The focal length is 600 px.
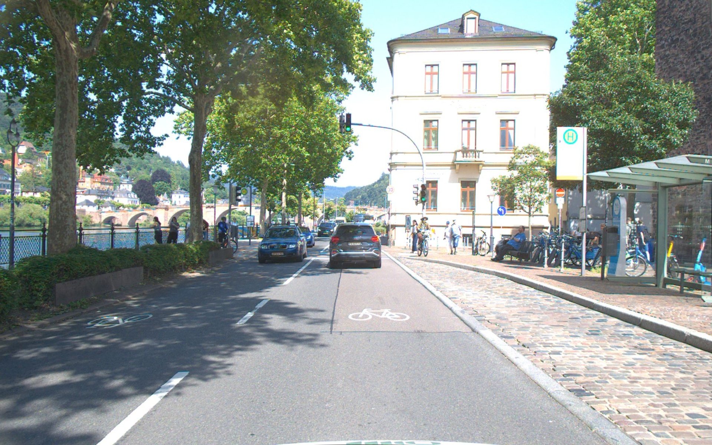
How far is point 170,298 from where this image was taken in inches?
516

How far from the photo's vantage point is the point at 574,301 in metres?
11.4

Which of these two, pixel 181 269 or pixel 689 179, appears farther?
pixel 181 269

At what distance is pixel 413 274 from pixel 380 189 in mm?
25708

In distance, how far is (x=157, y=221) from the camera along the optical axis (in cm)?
2861

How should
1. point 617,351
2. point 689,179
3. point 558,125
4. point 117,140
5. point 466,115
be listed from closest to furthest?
point 617,351, point 689,179, point 558,125, point 117,140, point 466,115

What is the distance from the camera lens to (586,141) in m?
17.3

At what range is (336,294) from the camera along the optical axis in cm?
1280

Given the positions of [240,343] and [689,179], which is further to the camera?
[689,179]

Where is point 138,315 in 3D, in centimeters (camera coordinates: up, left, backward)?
(-161, 392, -1050)

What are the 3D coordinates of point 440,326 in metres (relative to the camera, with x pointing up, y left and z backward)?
(-1.52, -1.17, -8.94)

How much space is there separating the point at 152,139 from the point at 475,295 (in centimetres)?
1923

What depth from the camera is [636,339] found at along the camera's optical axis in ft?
25.3

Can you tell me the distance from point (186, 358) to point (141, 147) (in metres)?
22.1

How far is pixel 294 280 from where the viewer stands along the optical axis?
15.7 meters

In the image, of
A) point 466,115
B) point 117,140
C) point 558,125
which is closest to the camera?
point 558,125

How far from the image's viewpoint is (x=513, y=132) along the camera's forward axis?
4216cm

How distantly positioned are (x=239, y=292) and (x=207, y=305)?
7.52 feet

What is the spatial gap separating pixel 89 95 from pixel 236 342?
59.8ft

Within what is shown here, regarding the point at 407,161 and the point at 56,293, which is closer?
the point at 56,293

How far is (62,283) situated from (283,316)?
4662 millimetres

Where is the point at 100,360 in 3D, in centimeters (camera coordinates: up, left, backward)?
(-156, 302, -692)

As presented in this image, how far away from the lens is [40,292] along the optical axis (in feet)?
35.8
